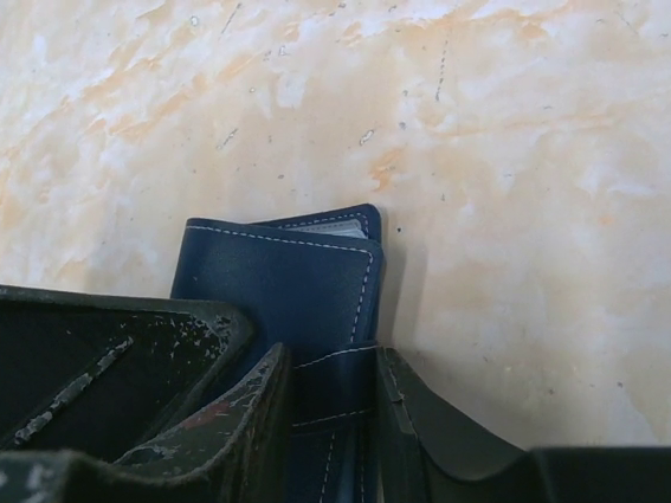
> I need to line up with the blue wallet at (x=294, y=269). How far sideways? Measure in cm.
left 1.3
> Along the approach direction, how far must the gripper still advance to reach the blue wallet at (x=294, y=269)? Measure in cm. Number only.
2.3
